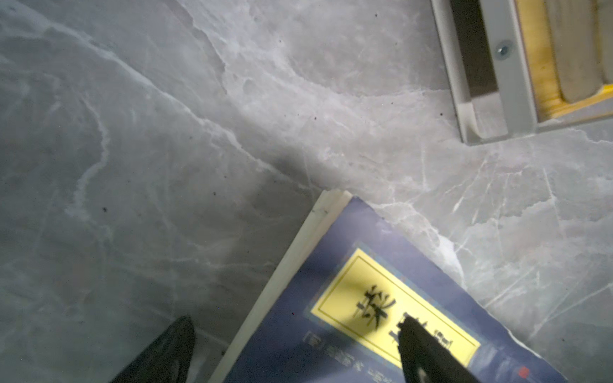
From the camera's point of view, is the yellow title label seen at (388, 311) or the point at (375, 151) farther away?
the point at (375, 151)
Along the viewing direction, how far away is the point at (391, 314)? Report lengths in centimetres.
approximately 10.6 cm
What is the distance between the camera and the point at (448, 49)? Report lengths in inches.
approximately 5.5 in
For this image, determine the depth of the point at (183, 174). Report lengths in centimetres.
approximately 9.7 cm
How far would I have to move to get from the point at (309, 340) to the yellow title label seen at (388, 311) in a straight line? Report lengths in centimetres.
approximately 3.7 cm
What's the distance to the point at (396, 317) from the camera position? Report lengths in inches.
approximately 4.2 in
